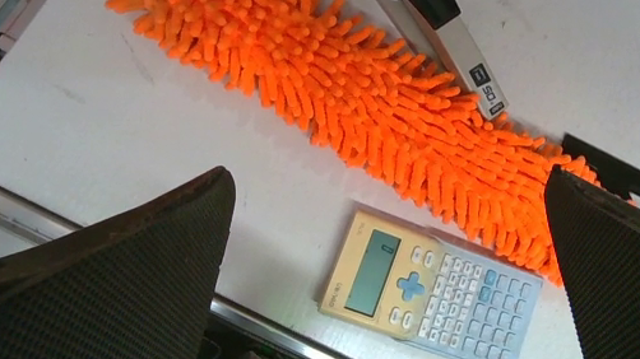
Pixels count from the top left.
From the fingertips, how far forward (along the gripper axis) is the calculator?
Something like 0.061m.

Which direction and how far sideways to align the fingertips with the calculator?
Roughly 0.009m to the right for the calculator.

